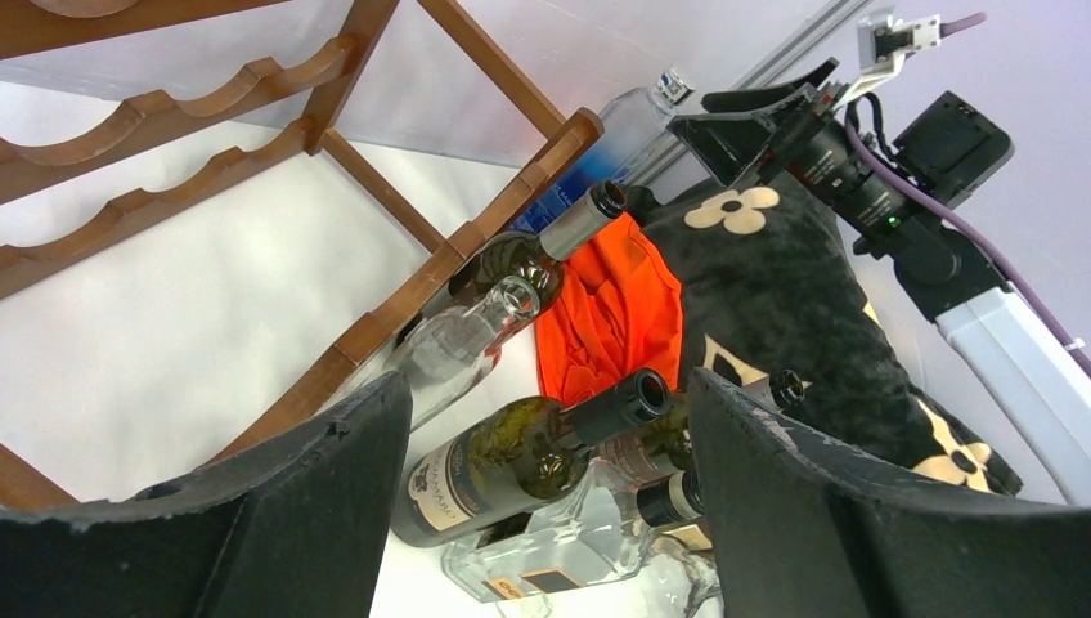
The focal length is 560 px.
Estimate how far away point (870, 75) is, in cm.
42.1
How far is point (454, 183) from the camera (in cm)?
73.2
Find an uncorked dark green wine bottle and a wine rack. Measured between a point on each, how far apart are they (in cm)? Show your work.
Uncorked dark green wine bottle: pixel (510, 466), depth ≈ 36.4 cm
Wine rack: pixel (130, 128), depth ≈ 34.9 cm
Difference in the image plane ≈ 32.4 cm
Depth difference = 36.4 − 34.9 = 1.5 cm
Straight-line distance = √(difference in the image plane² + depth difference²) = √(32.4² + 1.5²) = 32.4 cm
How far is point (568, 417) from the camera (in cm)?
34.6
